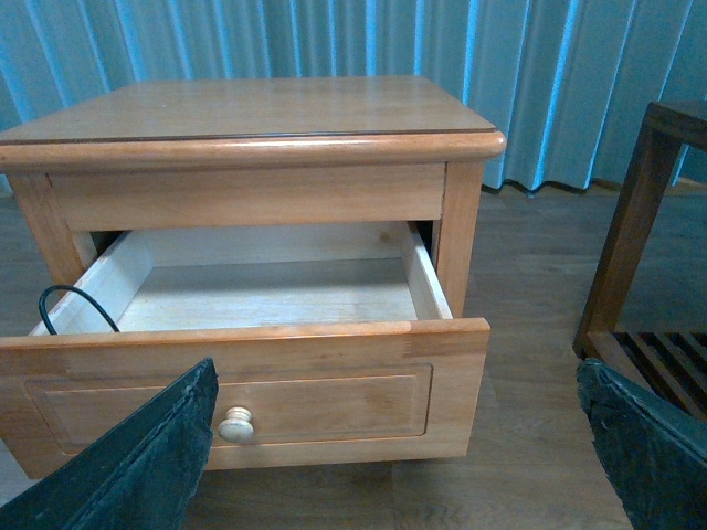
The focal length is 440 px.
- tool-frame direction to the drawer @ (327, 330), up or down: Down
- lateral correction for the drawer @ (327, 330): Left
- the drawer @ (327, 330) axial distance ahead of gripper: 165 millimetres
